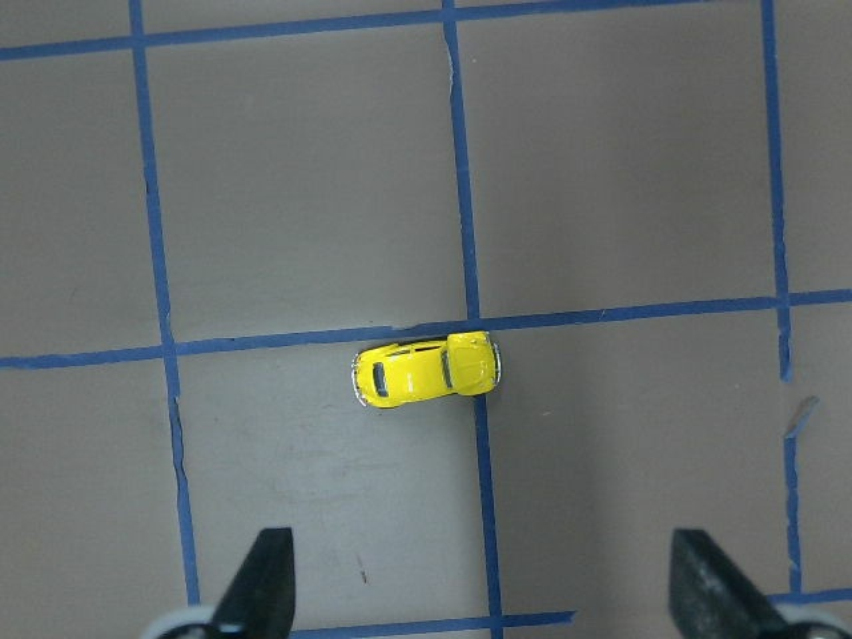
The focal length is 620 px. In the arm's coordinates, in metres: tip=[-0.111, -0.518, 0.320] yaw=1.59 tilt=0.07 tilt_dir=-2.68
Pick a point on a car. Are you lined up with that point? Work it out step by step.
Car: pixel (426, 370)
Going straight down, the gripper lands at: (458, 381)
Gap right in the image ≈ -0.023 m
Gap up in the image ≈ 0.009 m
Image right, in the arm's axes = (cos(yaw), sin(yaw)) = (cos(1.59), sin(1.59)) = (-0.019, 1.000)
Image up, in the arm's axes = (-sin(yaw), cos(yaw)) = (-1.000, -0.019)
Move = gap right * image right + gap up * image up = -0.023 * (-0.019, 1.000) + 0.009 * (-1.000, -0.019) = (-0.009, -0.023) m
Target = tip + move = (-0.111, -0.518) + (-0.009, -0.023) = (-0.120, -0.541) m
Length of the move = sqrt((-0.009)^2 + (-0.023)^2) = 0.025 m
Lined up (within 0.02 m)? 0.025 >= 0.02, so no
